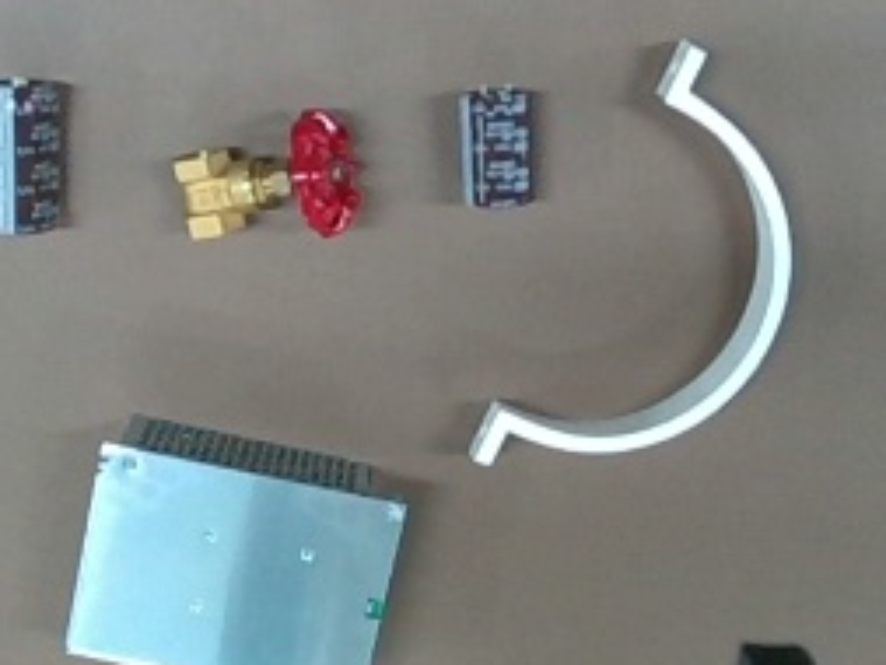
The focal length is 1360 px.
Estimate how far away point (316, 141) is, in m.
0.540
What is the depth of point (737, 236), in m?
0.589
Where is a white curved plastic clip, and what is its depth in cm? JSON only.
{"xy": [716, 383], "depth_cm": 57.8}
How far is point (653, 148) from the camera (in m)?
0.582
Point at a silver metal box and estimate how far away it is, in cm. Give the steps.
Pixel: (236, 554)
Endpoints: (87, 531), (386, 591)
Apparent size = √((386 - 87)² + (591 - 531)²) = 305 px
True size ≈ 12.8 cm
Depth = focal length × true size / apparent size = 1360 × 12.8 / 305 = 57.1 cm
